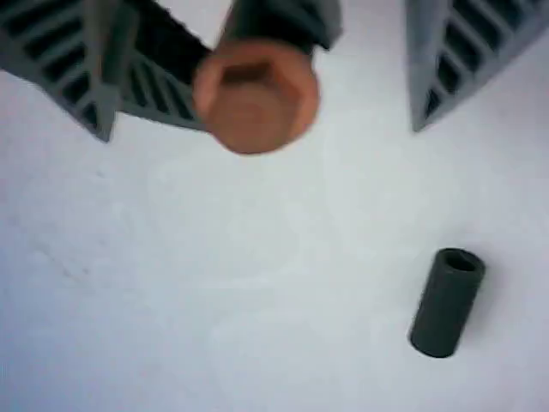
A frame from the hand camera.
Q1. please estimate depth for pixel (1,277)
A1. ~24.1 cm

